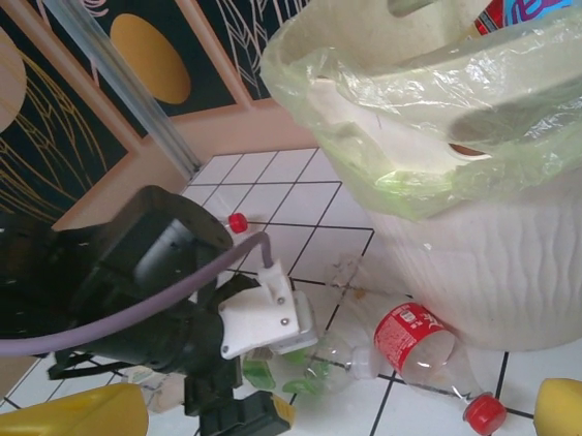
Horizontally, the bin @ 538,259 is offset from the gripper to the right.
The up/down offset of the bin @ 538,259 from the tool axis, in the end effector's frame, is 5.3cm down.
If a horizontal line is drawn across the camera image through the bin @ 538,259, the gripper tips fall below it.
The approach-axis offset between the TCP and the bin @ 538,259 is 17.3cm.
